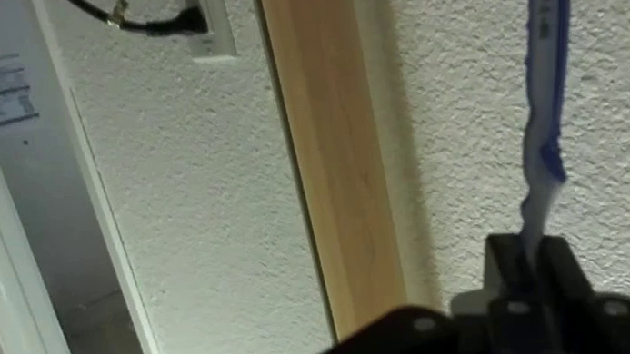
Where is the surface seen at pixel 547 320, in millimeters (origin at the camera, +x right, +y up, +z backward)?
(43, -27, -119)

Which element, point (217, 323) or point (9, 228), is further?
point (9, 228)

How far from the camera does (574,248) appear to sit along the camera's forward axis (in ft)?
1.385

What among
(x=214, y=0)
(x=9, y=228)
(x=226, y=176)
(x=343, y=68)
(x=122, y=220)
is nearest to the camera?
(x=343, y=68)

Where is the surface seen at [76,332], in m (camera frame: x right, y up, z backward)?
(-1.062, -0.710, -3.190)

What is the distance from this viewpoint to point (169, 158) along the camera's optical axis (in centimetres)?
80.7

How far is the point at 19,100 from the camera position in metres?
3.273

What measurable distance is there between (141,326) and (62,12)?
469 millimetres

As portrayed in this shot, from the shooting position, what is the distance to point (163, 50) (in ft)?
2.409

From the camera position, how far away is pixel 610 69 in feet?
1.199

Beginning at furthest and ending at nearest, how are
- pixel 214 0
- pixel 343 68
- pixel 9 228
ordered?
pixel 9 228, pixel 214 0, pixel 343 68

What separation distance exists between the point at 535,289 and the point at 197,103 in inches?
24.18

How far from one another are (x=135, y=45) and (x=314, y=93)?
40.2 centimetres

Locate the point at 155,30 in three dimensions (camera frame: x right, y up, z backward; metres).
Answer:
(-0.138, 0.129, -0.624)

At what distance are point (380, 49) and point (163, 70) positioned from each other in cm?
32.8

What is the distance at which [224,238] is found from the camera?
2.547ft

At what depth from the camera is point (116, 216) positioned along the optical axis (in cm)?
98.5

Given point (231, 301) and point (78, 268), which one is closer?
point (231, 301)

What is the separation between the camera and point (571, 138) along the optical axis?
0.398 meters

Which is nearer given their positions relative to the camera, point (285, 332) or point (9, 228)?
point (285, 332)

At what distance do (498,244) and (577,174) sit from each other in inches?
10.79

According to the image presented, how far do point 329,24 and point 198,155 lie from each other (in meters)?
0.351

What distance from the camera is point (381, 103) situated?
512 millimetres
